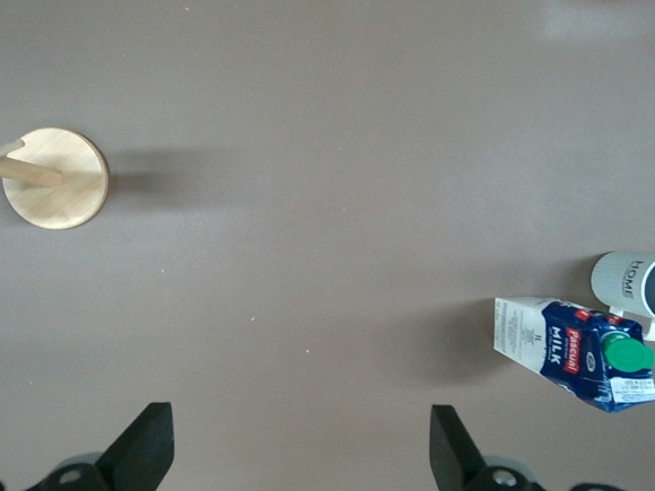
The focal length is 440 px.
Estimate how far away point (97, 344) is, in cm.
56.7
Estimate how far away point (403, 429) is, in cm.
59.0
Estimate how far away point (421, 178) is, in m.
0.57
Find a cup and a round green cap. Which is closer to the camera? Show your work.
Cup: at (637, 282), depth: about 49.4 cm
Round green cap: at (625, 353), depth: about 37.9 cm
Comparison: 37.9 < 49.4
Closer to the camera: round green cap
